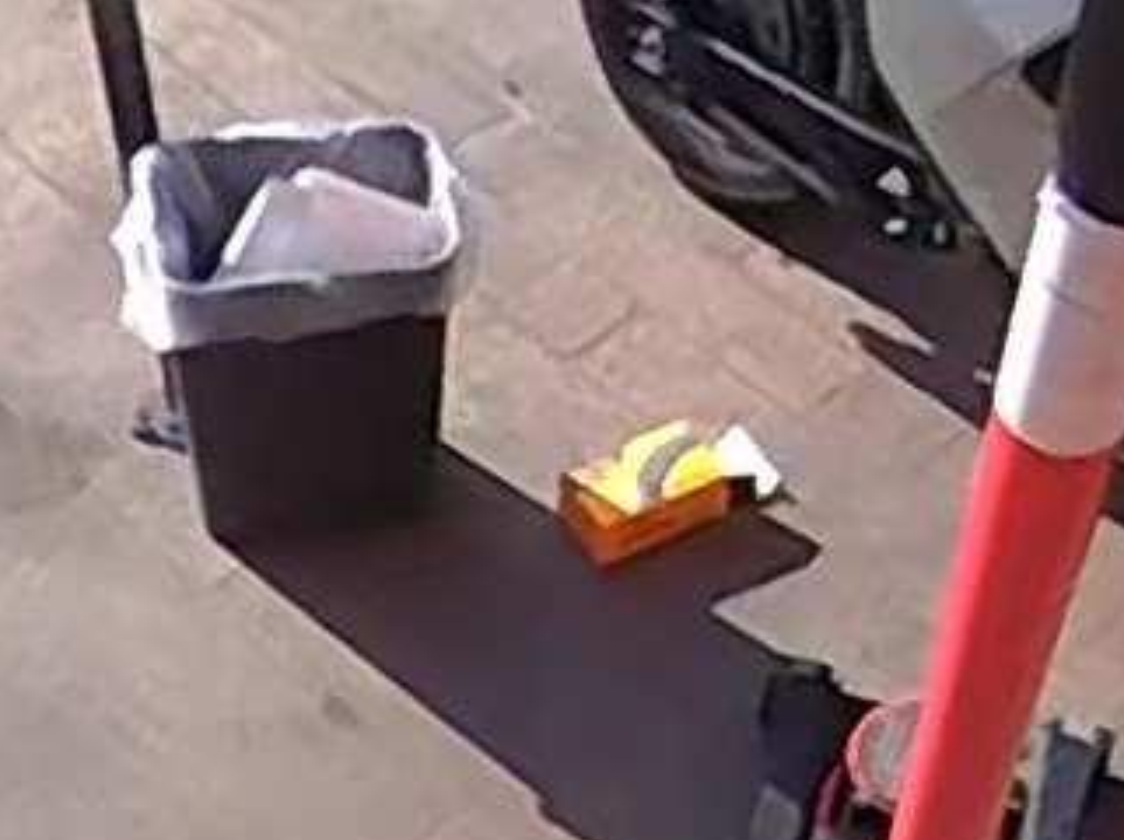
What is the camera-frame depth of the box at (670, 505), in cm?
186.3
